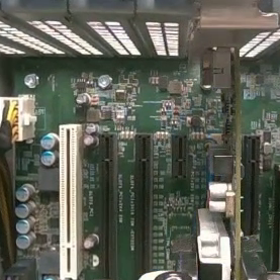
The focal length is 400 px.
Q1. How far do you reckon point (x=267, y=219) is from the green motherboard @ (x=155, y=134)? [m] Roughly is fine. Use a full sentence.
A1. The vector from point (x=267, y=219) to the green motherboard @ (x=155, y=134) has a length of 0.08 meters.

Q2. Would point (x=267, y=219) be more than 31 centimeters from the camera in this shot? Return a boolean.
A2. False

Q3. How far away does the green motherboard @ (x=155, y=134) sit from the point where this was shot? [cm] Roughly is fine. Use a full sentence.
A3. Measured from the camera, the green motherboard @ (x=155, y=134) is 23 centimeters away.

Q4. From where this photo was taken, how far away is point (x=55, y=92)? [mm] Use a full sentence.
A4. Relative to the camera, point (x=55, y=92) sits at a depth of 235 millimeters.

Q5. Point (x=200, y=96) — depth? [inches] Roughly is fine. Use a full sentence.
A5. The distance between the lens and point (x=200, y=96) is 9 inches.

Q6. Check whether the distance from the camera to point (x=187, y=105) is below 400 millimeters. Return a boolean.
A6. True

